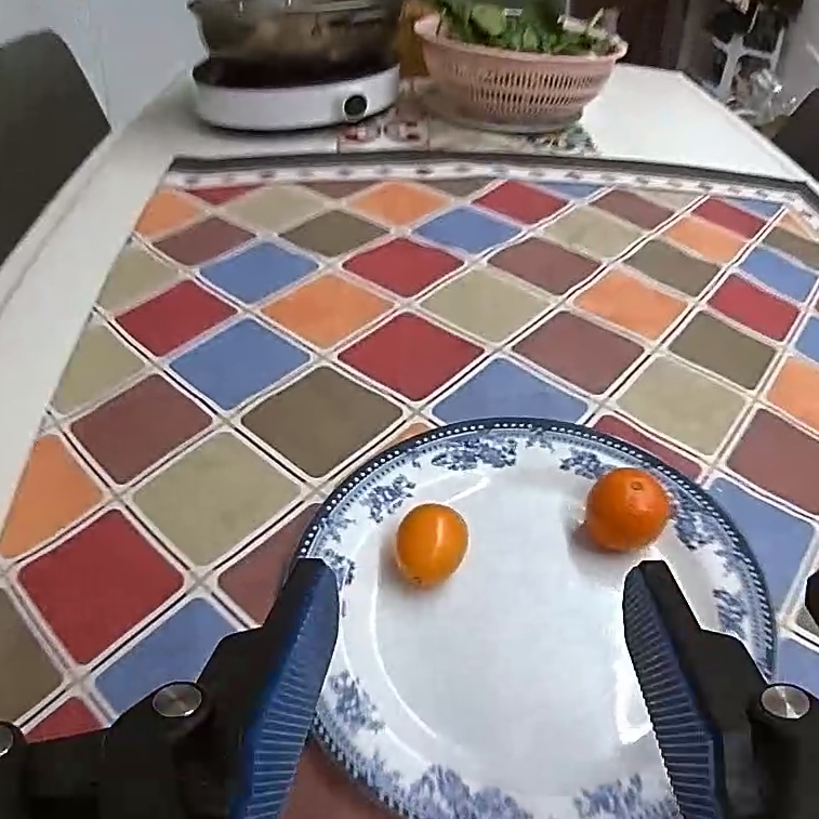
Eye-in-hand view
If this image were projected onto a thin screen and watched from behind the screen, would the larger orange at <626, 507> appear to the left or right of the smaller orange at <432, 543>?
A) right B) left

B

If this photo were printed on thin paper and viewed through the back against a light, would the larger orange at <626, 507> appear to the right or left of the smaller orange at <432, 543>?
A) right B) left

B

